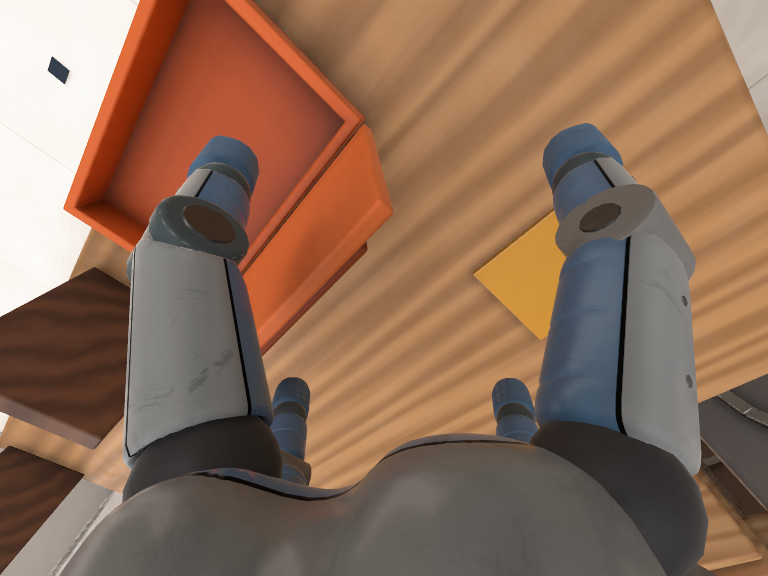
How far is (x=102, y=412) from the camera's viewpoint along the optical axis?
0.830 feet

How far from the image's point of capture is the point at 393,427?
0.443 metres

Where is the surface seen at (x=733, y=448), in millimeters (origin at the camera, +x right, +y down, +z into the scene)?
(804, 369, 705)

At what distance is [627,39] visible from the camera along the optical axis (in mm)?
213

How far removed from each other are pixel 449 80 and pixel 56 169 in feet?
4.829

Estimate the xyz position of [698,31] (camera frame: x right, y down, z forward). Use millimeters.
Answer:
(215, -175, 209)

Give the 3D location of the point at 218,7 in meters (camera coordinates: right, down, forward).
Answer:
(-0.112, -0.190, 0.207)

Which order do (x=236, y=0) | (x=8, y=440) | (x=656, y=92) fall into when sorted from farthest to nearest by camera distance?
(x=8, y=440), (x=656, y=92), (x=236, y=0)

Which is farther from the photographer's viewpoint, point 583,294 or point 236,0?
point 236,0

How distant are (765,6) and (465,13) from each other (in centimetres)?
120.6

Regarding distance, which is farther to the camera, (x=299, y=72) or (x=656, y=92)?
(x=656, y=92)

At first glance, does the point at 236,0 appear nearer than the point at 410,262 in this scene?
Yes

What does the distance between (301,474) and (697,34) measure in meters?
0.363

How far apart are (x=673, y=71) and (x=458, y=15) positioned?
16.1 centimetres

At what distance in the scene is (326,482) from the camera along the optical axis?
1.730ft

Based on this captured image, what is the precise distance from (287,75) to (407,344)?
0.279 m

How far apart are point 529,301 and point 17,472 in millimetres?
814

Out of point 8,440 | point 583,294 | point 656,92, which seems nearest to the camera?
point 583,294

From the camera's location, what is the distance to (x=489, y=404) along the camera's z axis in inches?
16.13

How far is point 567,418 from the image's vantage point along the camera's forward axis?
49 millimetres

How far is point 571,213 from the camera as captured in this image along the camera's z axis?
80mm

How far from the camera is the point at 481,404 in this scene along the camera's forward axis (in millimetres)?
410

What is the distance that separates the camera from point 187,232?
0.068m
